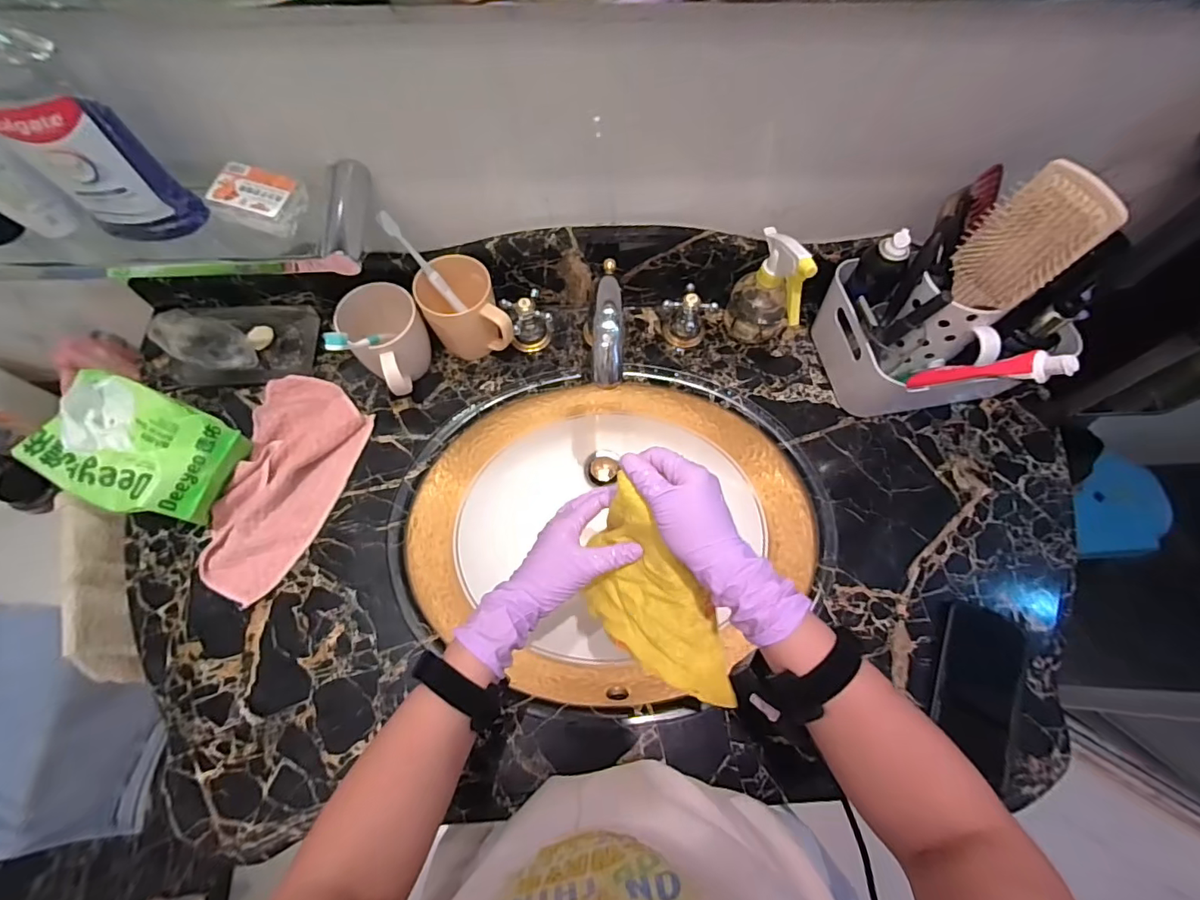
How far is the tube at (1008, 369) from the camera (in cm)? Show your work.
Edges: (910, 376), (1079, 368)
Physical size: about 16.9 cm
Apparent size = sqrt((1079 - 910)^2 + (376 - 368)^2) = 169 px
Focal length: about 510 px
Distance = focal length * physical size / apparent size = 510 * 16.9 / 169 = 51.0 cm
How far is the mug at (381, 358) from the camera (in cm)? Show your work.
Edges: (347, 293), (427, 372)
Physical size: about 13.1 cm
Apparent size = sqrt((427 - 347)^2 + (372 - 293)^2) = 112 px
Distance = focal length * physical size / apparent size = 510 * 13.1 / 112 = 59.7 cm
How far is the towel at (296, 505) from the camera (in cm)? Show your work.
Edges: (331, 382), (226, 598)
Physical size: about 26.9 cm
Apparent size = sqrt((331 - 226)^2 + (598 - 382)^2) = 240 px
Distance = focal length * physical size / apparent size = 510 * 26.9 / 240 = 57.2 cm
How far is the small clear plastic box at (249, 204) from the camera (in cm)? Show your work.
Edges: (213, 180), (305, 212)
Physical size: about 9.0 cm
Apparent size = sqrt((305 - 213)^2 + (212 - 180)^2) = 97 px
Distance = focal length * physical size / apparent size = 510 * 9.0 / 97 = 47.3 cm
